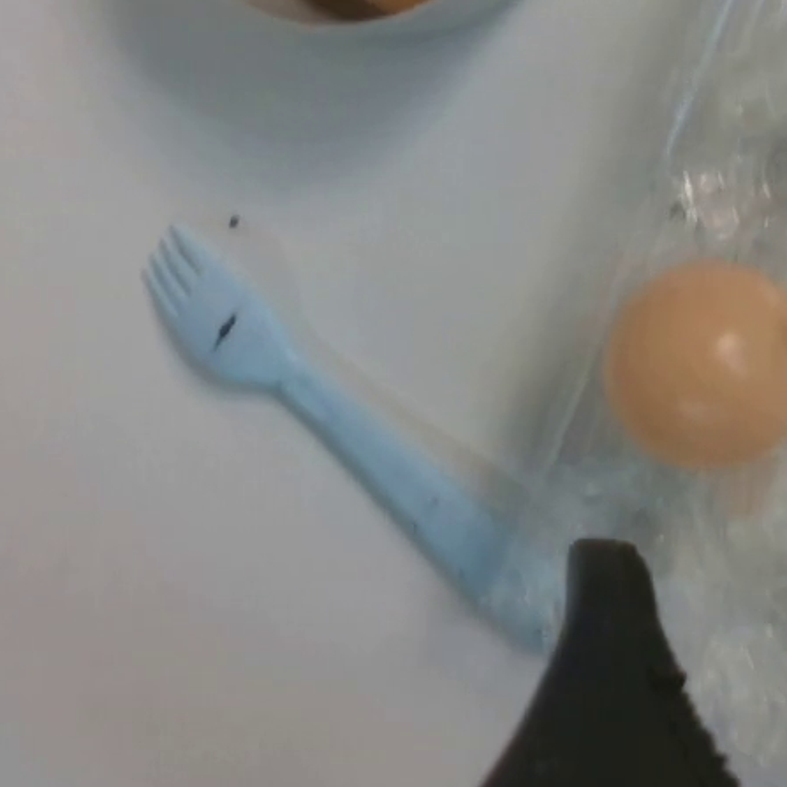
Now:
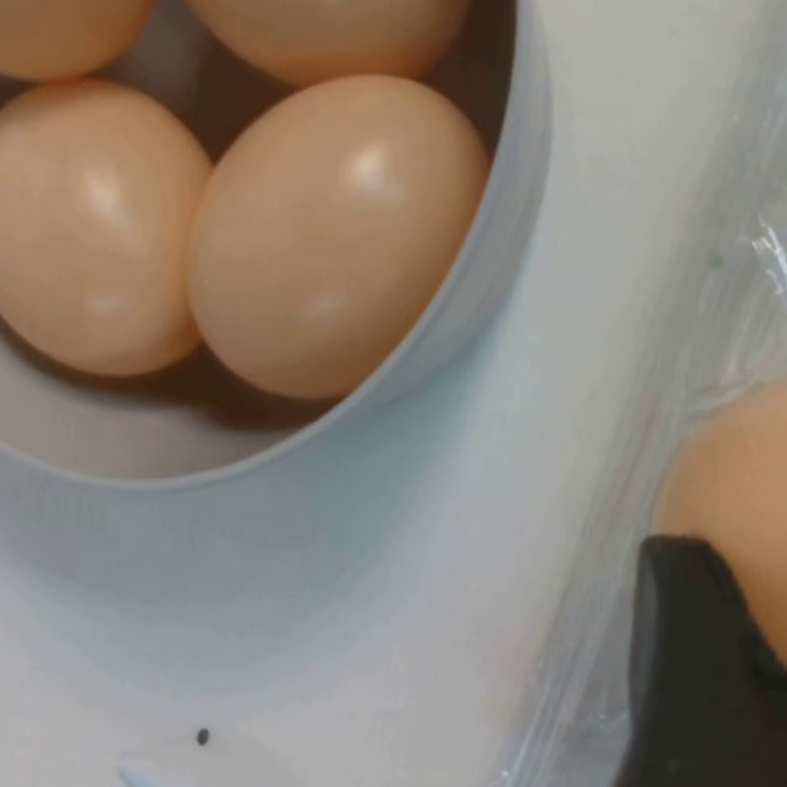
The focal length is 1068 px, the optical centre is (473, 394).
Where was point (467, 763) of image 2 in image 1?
[400, 280]
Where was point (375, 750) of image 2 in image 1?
[345, 259]
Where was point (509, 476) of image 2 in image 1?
[484, 110]
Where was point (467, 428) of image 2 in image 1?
[468, 70]
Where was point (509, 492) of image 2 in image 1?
[481, 120]
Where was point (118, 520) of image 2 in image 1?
[211, 59]
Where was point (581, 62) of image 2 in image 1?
out of view
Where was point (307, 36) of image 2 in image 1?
out of view
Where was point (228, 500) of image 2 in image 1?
[292, 69]
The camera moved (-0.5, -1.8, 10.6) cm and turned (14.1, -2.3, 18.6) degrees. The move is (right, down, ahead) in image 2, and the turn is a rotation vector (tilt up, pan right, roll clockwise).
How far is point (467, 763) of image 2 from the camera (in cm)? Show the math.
In image 1: (400, 280)
Lens distortion: small
Without the rotation = (400, 280) rotated by (-14.1, 2.3, -18.6) degrees = (452, 562)
Parallax in y = 562 - 763 = -201 px
Pixels from centre = 562 - 394 = 168 px
Depth = (focal length * move down - pixels from centre * move ahead) / parallax = (1068 * (-1.8) - 168 * 10.6) / (-201) = (-1922.4 - 1780.8) / (-201) = -3703.2 / (-201) = 18.4 cm
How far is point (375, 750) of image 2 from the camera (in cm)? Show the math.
In image 1: (345, 259)
Lens distortion: small
Without the rotation = (345, 259) rotated by (-14.1, 2.3, -18.6) degrees = (394, 560)
Parallax in y = 560 - 750 = -190 px
Pixels from centre = 560 - 394 = 166 px
Depth = (focal length * move down - pixels from centre * move ahead) / parallax = (1068 * (-1.8) - 166 * 10.6) / (-190) = (-1922.4 - 1759.6) / (-190) = -3682 / (-190) = 19.4 cm
